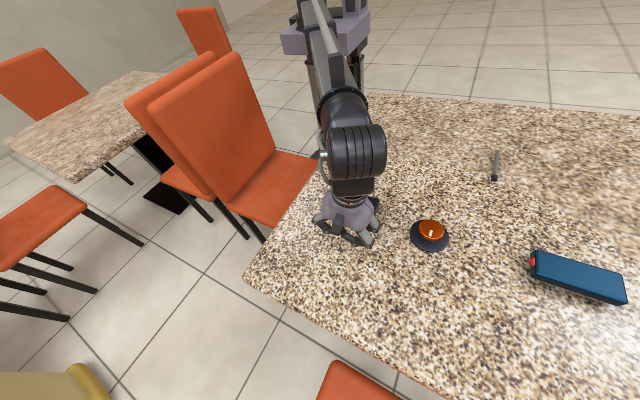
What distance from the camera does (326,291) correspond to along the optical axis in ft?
1.691

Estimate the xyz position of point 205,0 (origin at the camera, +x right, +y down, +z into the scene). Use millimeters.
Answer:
(-2281, -3975, 4470)

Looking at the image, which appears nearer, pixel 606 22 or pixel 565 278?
pixel 565 278

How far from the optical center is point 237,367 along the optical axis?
42.64 inches

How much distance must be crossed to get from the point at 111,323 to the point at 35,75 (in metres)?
1.920

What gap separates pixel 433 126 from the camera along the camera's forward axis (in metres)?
0.808

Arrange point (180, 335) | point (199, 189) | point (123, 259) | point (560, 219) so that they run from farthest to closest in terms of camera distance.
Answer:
point (123, 259) > point (180, 335) > point (199, 189) > point (560, 219)

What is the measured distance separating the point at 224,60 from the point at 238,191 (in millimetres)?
542

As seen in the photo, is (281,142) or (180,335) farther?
(281,142)

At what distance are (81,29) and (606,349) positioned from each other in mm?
5458

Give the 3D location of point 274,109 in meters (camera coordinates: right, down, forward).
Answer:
(-0.518, -1.031, 2.557)

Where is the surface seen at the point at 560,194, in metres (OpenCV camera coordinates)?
(0.610, -0.014, 0.569)

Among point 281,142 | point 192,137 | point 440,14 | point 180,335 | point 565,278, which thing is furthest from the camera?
point 440,14

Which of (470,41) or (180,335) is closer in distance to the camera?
(180,335)

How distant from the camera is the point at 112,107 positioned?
1409 millimetres

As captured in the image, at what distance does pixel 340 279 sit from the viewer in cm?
52.7

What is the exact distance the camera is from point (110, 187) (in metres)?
2.144

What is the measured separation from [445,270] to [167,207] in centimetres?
199.4

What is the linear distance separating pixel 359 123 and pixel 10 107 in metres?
4.831

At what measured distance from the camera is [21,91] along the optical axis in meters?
1.643

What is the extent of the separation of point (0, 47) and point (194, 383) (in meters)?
4.468

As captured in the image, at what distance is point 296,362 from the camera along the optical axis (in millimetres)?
1058

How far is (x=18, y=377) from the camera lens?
923mm
